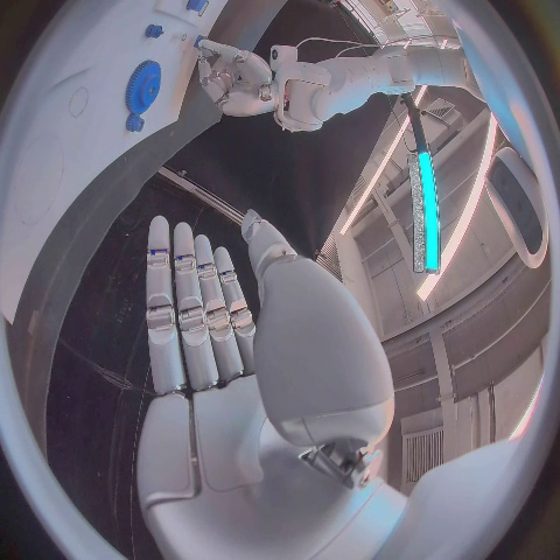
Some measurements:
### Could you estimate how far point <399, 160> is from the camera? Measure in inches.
89.1 in

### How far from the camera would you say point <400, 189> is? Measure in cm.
218.7 cm

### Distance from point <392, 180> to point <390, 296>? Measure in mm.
1884 mm

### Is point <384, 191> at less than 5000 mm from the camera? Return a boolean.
True

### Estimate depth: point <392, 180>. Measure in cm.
238.4 cm

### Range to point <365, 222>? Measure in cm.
269.6 cm

